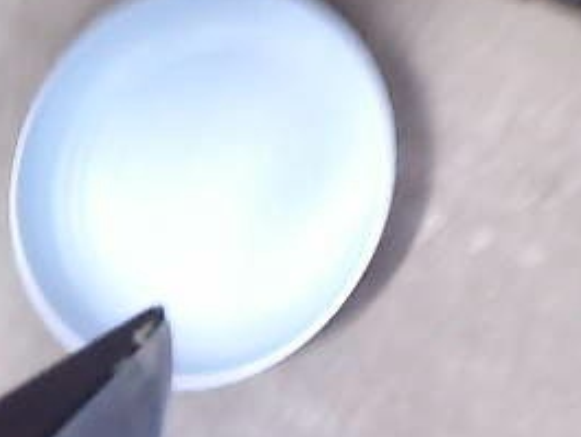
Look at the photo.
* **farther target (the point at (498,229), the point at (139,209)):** point at (139,209)
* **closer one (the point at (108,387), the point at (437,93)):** point at (108,387)
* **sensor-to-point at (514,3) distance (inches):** 18.0
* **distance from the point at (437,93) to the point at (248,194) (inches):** 4.2
